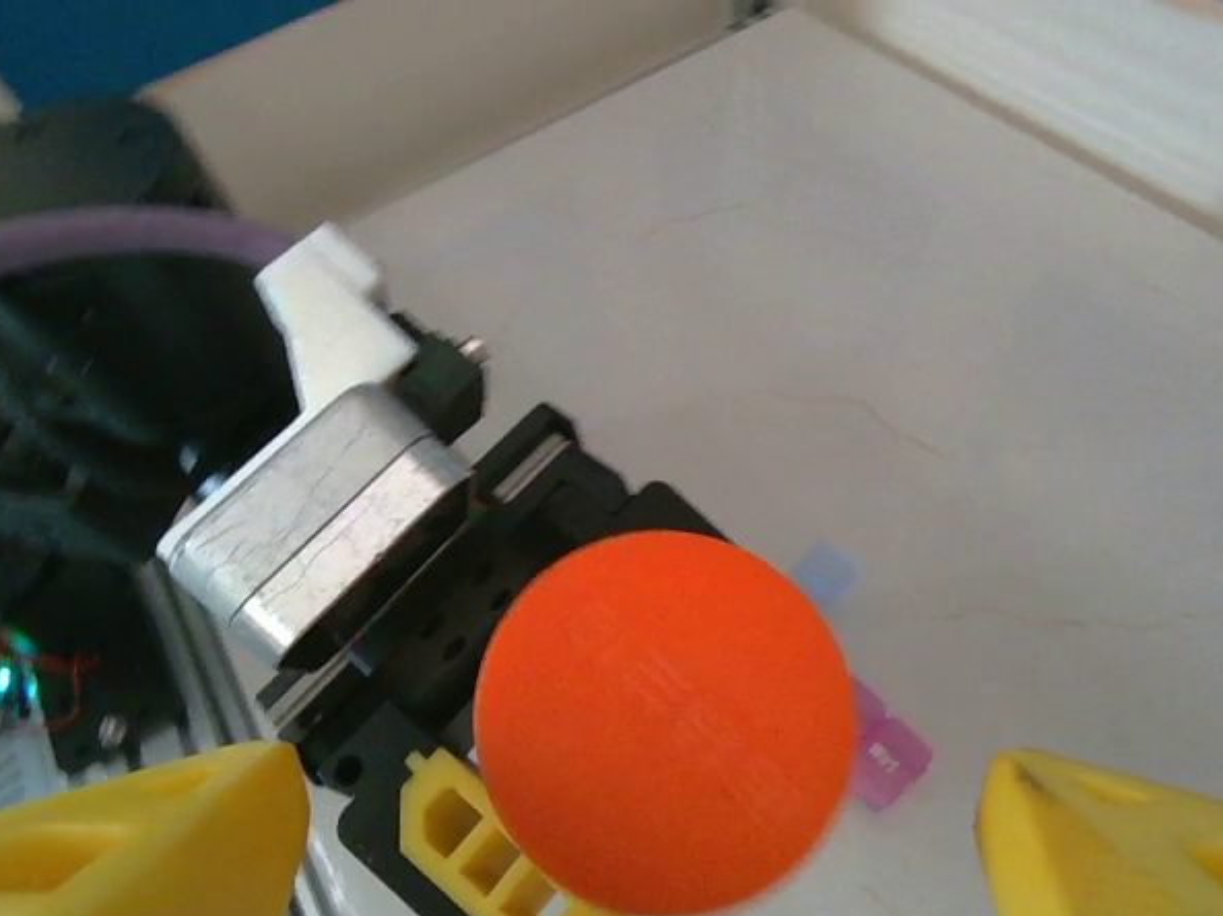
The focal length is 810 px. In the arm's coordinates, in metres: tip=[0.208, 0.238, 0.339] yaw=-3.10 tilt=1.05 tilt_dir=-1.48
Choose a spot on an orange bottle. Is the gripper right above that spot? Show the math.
Orange bottle: pixel (663, 723)
Going straight down, the gripper lands at: (645, 791)
Gap right in the picture ≈ 0.002 m
Gap up in the picture ≈ 0.008 m
Picture right, in the arm's axes = (cos(yaw), sin(yaw)) = (cos(-3.10), sin(-3.10)) = (-0.999, -0.042)
Picture up, in the arm's axes = (-sin(yaw), cos(yaw)) = (0.042, -0.999)
Move = gap right · picture right + gap up · picture up = 0.002 · (-0.999, -0.042) + 0.008 · (0.042, -0.999) = (-0.002, -0.008) m
Target = tip + move = (0.208, 0.238) + (-0.002, -0.008) = (0.206, 0.230) m
Distance to move = √((-0.002)² + (-0.008)²) = 0.008 m
Lined up (within 0.02 m)? 0.008 < 0.02, so yes
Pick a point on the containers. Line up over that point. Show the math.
Containers: pixel (889, 747)
Going straight down, the gripper lands at: (645, 791)
Gap right in the picture ≈ 0.093 m
Gap up in the picture ≈ 0.087 m
Picture right, in the arm's axes = (cos(yaw), sin(yaw)) = (cos(-3.10), sin(-3.10)) = (-0.999, -0.042)
Picture up, in the arm's axes = (-sin(yaw), cos(yaw)) = (0.042, -0.999)
Move = gap right · picture right + gap up · picture up = 0.093 · (-0.999, -0.042) + 0.087 · (0.042, -0.999) = (-0.089, -0.091) m
Target = tip + move = (0.208, 0.238) + (-0.089, -0.091) = (0.119, 0.147) m
Distance to move = √((-0.089)² + (-0.091)²) = 0.127 m
Lined up before moving (within 0.02 m)? 0.127 ≥ 0.02, so no
